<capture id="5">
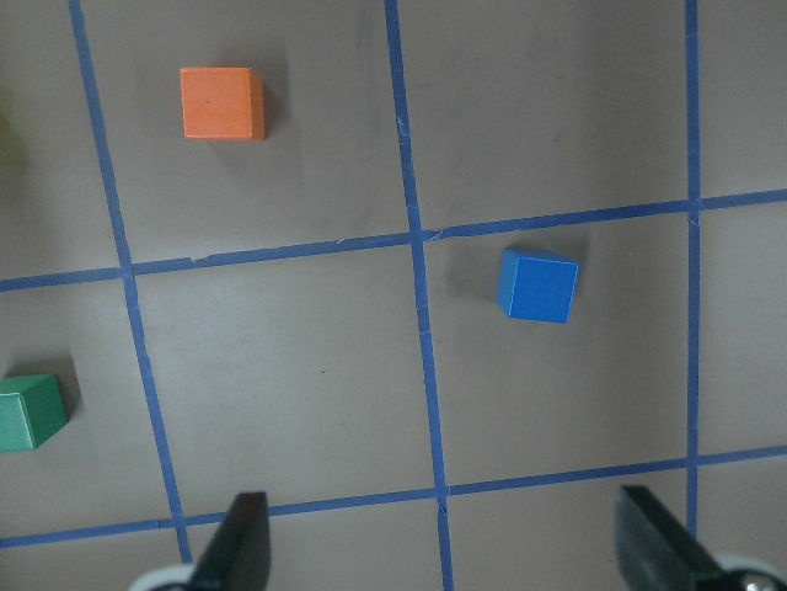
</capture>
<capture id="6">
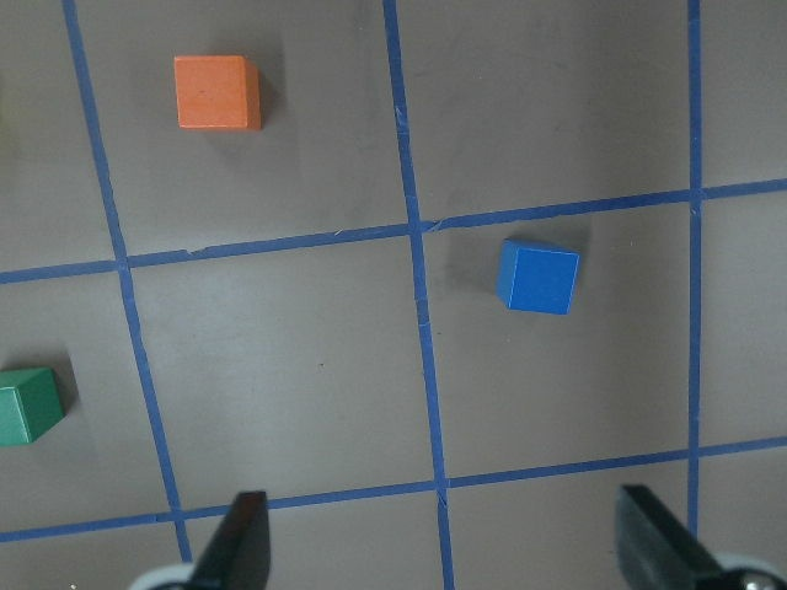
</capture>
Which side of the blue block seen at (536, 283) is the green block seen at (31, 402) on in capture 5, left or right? left
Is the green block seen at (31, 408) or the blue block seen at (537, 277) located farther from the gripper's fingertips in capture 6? the green block
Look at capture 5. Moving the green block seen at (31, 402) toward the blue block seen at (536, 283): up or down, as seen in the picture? up
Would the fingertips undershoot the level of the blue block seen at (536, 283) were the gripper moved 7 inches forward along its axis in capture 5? yes
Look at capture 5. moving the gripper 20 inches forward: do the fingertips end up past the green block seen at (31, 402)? yes
